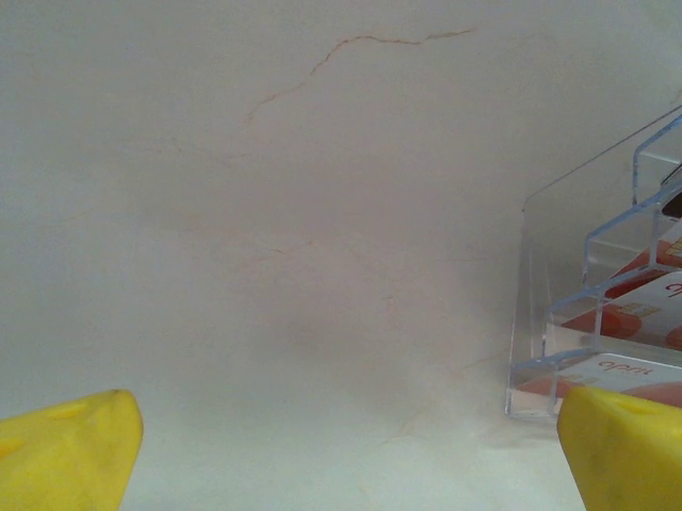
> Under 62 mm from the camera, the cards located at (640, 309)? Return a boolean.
false
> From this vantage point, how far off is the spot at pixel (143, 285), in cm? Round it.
Around 17 cm.
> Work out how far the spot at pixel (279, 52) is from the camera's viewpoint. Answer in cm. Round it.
Approximately 20 cm.
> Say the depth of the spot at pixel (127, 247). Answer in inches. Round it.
Close to 7 in.
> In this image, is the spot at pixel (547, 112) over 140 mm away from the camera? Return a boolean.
true
